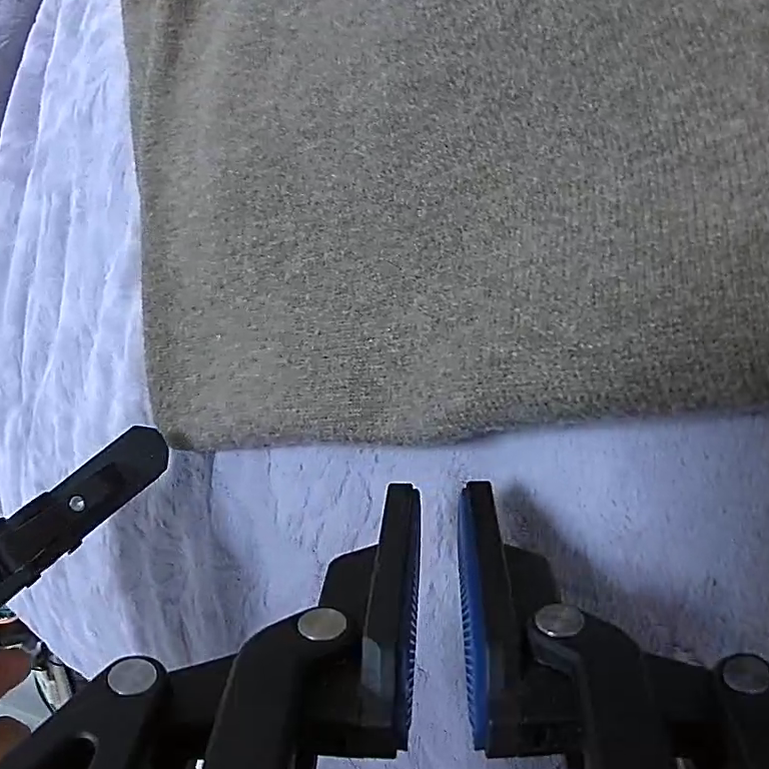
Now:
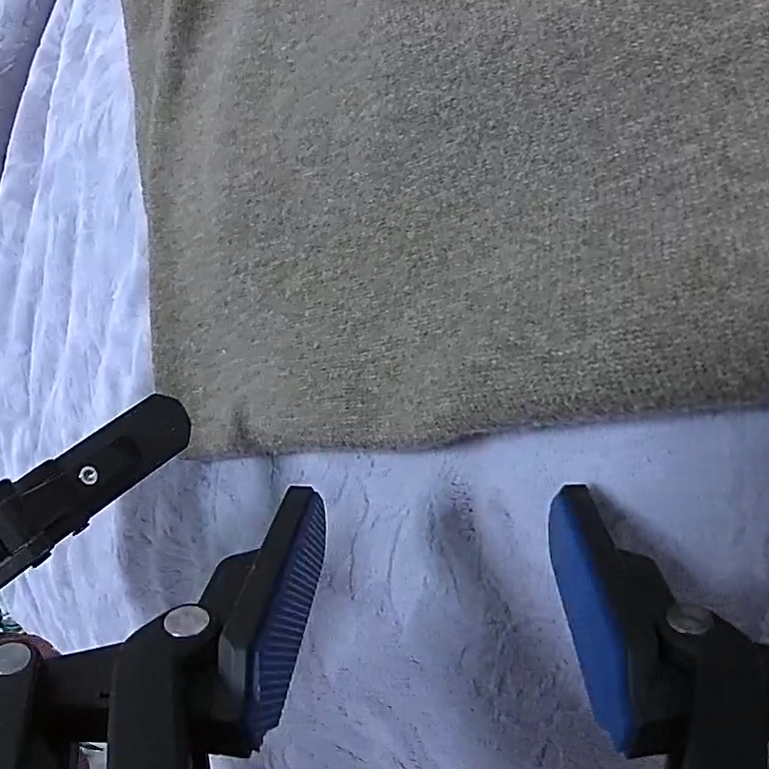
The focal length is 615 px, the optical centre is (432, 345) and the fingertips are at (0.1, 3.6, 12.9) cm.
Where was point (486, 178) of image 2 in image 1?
[506, 152]
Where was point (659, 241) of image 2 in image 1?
[703, 225]
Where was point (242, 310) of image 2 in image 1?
[238, 293]
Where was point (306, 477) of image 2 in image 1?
[305, 471]
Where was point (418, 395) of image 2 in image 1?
[428, 387]
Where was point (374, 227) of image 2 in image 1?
[382, 205]
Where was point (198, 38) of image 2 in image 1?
[196, 8]
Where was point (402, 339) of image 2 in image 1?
[410, 327]
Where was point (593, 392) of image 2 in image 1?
[626, 389]
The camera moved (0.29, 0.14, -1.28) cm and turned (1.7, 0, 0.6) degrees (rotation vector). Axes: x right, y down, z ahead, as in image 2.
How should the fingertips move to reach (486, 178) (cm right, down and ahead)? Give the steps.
In image 1: (506, 152)
Lens distortion: too large to triangulate
Depth by eye ≈ 13.5 cm
Right of the camera = (x − centre x) × depth / focal length = (486 − 432) × 13.5 / 615 = 1.2 cm
Down from the camera = (y − centre y) × depth / focal length = (178 − 345) × 13.5 / 615 = -3.7 cm
Offset = (right, down, depth) − fingertips = (1.2, -3.7, 13.5) − (0.1, 3.6, 12.9) = (1.1, -7.3, 0.6) cm
Between the fingers? no
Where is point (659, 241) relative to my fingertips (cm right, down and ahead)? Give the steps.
In image 1: (703, 225)
Lens distortion: too large to triangulate
Depth by eye ≈ 11.1 cm
Right of the camera ≈ 4.4 cm
Down from the camera ≈ -2.0 cm
Offset = (right, down, depth) − fingertips = (4.4, -2.0, 11.1) − (0.1, 3.6, 12.9) = (4.3, -5.6, -1.8) cm
Between the fingers? no
